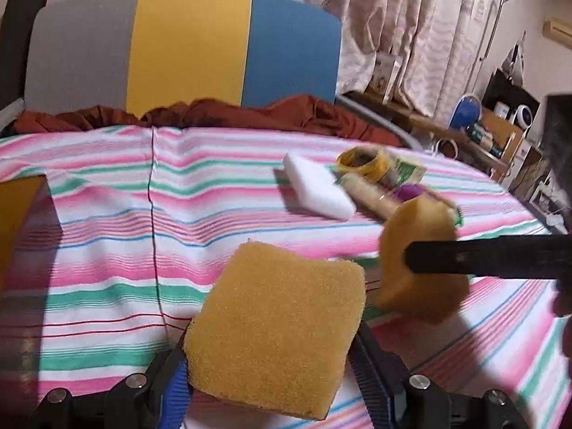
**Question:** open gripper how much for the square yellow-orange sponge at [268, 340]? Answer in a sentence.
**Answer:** The real-world width of the square yellow-orange sponge at [268, 340] is close to 6 centimeters.

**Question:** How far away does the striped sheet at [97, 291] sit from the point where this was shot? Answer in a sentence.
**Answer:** From where the picture was taken, the striped sheet at [97, 291] is about 16 centimeters away.

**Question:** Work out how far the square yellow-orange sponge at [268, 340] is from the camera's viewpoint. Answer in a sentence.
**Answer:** In camera coordinates, the square yellow-orange sponge at [268, 340] has a depth of 11 centimeters.

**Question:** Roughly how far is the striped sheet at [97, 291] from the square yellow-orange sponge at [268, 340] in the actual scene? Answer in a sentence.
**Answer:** Going straight from the striped sheet at [97, 291] to the square yellow-orange sponge at [268, 340] covers 13 centimeters.

